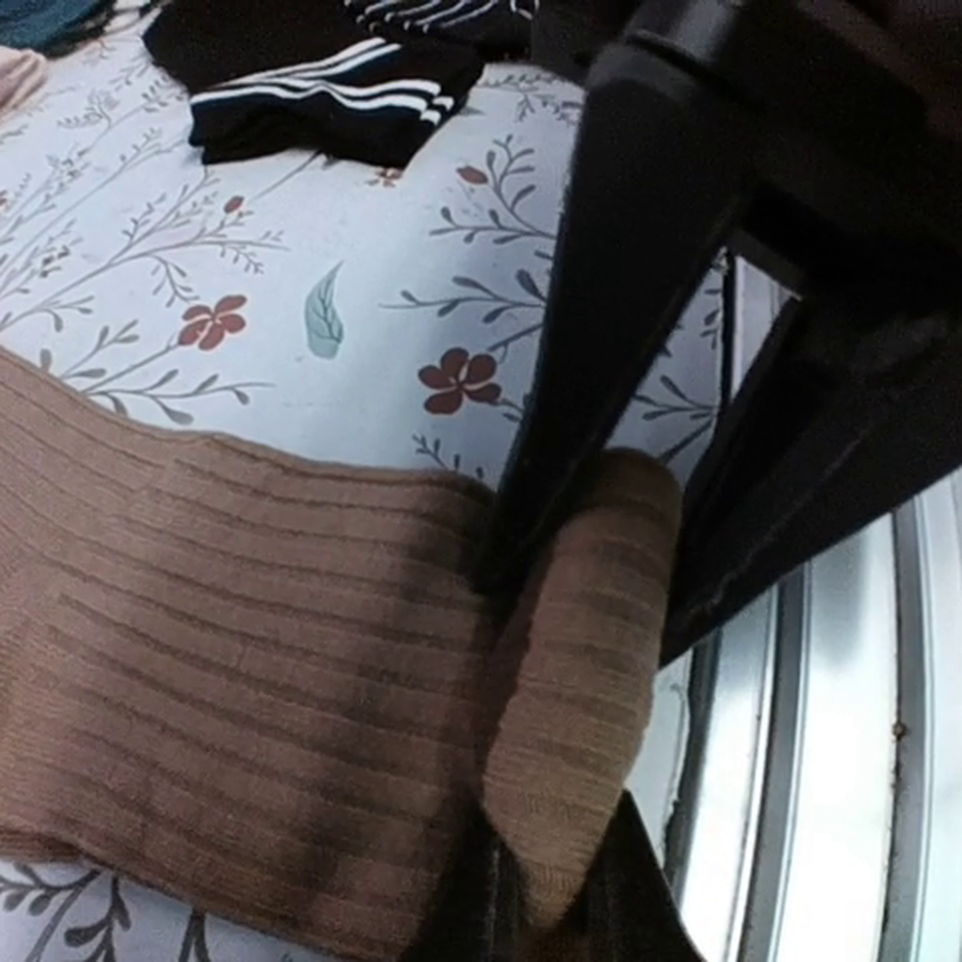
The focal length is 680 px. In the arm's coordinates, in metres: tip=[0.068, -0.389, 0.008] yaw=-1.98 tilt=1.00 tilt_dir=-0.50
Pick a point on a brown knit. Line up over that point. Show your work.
Brown knit: pixel (211, 660)
Spot straight below the gripper: (553, 818)
Gap right in the image ≈ -0.056 m
Gap up in the image ≈ 0.021 m
Image right, in the arm's axes = (cos(yaw), sin(yaw)) = (cos(-1.98), sin(-1.98)) = (-0.398, -0.917)
Image up, in the arm's axes = (-sin(yaw), cos(yaw)) = (0.917, -0.398)
Move = gap right × image right + gap up × image up = -0.056 × (-0.398, -0.917) + 0.021 × (0.917, -0.398) = (0.042, 0.043) m
Target = tip + move = (0.068, -0.389) + (0.042, 0.043) = (0.110, -0.346) m
Distance to move = √(0.042² + 0.043²) = 0.060 m
Lined up before moving (within 0.02 m)? 0.060 ≥ 0.02, so no
